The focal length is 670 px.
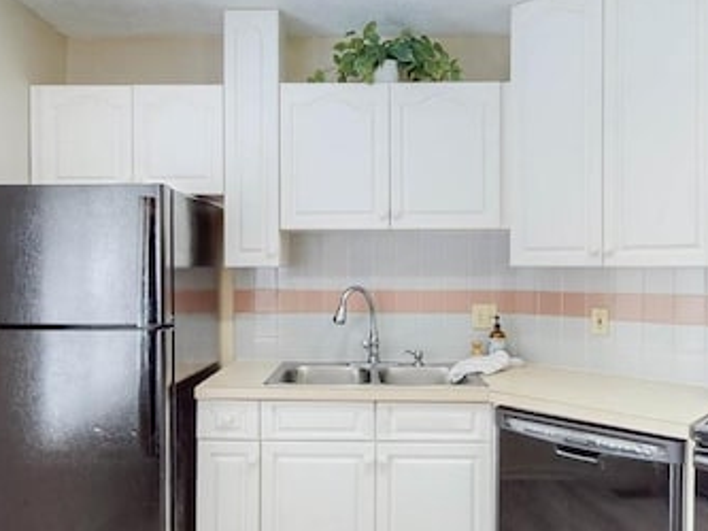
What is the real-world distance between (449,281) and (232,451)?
45.4 inches

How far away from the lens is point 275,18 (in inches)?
105

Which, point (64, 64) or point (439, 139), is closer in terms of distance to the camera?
point (439, 139)

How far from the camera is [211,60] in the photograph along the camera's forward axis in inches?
119

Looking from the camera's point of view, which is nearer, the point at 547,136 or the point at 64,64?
the point at 547,136

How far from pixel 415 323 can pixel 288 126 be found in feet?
3.17

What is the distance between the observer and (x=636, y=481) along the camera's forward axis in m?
1.78

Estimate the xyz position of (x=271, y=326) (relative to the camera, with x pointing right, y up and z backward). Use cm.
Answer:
(-35, -27, -293)

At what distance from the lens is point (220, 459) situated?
231cm

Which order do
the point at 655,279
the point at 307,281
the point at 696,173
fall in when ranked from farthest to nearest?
the point at 307,281, the point at 655,279, the point at 696,173

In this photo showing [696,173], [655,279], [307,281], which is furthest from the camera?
[307,281]

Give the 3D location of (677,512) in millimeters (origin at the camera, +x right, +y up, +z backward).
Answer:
(872, -667, -1710)

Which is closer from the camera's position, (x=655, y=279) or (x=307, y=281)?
(x=655, y=279)

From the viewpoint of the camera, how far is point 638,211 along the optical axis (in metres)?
2.16

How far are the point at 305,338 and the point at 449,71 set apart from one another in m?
1.25

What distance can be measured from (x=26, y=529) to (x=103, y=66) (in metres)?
1.95

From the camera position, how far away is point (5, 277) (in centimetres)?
215

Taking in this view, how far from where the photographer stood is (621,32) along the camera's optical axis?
2222mm

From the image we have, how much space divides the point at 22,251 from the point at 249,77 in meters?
1.05

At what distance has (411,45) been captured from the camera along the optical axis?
8.59 feet

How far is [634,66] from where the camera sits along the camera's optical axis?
86.2 inches

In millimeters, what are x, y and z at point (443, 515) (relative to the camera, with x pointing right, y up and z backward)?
(310, -862, -2239)

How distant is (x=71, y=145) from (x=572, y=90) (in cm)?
189
